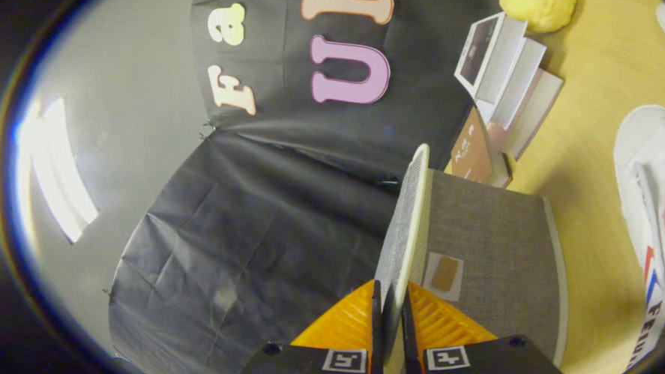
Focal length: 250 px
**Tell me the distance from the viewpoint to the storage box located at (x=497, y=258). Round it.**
Approximately 16 cm.

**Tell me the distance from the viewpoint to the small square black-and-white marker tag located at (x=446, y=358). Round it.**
Approximately 5 cm.

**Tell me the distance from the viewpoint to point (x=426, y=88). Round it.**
Approximately 75 cm.

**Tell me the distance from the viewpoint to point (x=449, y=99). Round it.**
Approximately 74 cm.

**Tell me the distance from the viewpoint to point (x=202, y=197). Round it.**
Approximately 112 cm.

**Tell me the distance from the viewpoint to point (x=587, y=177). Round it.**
Approximately 15 cm.

